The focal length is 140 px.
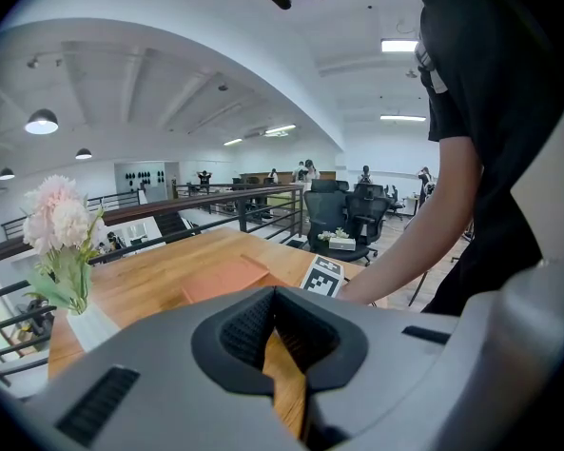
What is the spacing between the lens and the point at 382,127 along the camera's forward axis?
157.54 inches

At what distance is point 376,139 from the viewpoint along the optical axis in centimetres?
428.2

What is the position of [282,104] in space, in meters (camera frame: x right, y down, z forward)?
(0.034, -1.913, 1.842)

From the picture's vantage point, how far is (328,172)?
5417mm

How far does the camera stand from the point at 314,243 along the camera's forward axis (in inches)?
67.90

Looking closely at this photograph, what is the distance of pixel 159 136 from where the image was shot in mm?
3932

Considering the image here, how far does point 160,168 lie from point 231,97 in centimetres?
412.4

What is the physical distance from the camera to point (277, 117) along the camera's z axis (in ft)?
14.613

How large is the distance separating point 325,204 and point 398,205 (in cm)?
454.0

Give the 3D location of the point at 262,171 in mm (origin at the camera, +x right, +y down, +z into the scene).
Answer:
(-875, -2379, 6053)

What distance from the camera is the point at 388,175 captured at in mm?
4568

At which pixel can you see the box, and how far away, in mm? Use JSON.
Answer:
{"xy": [224, 278], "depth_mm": 413}

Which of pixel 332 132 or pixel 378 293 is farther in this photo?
pixel 332 132

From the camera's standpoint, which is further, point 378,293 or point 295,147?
point 295,147

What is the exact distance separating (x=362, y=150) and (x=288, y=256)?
19.013ft

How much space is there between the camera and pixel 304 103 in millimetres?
2061

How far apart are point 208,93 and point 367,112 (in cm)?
515.9

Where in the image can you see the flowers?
(61,226)

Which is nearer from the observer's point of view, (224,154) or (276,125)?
(276,125)
